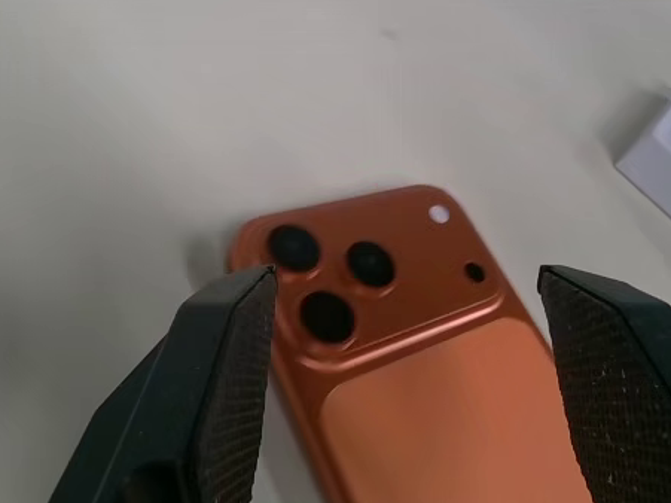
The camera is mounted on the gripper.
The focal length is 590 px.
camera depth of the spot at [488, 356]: 15.6 cm.
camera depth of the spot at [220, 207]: 16.0 cm.
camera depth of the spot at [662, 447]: 6.4 cm.
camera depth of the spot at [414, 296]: 15.5 cm.
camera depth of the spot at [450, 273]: 16.4 cm.
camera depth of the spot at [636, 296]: 8.0 cm.
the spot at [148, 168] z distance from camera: 15.7 cm.
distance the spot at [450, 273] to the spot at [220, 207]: 6.5 cm.
